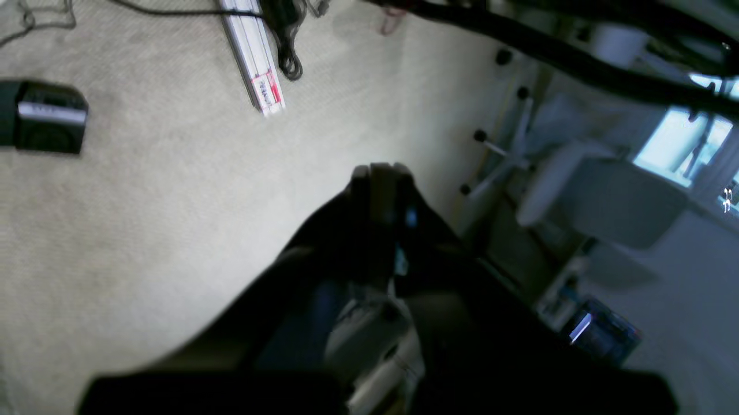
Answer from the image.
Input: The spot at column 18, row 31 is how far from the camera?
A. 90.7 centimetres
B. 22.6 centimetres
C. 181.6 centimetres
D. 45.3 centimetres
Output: D
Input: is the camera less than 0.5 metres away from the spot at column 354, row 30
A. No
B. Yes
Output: A
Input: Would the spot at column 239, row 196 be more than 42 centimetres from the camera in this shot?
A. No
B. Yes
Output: B
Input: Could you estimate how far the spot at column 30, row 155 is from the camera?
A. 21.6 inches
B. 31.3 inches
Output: A
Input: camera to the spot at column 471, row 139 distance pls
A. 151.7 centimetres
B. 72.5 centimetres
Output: A
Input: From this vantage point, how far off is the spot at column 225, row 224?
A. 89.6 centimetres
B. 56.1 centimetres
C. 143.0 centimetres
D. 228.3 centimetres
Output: A
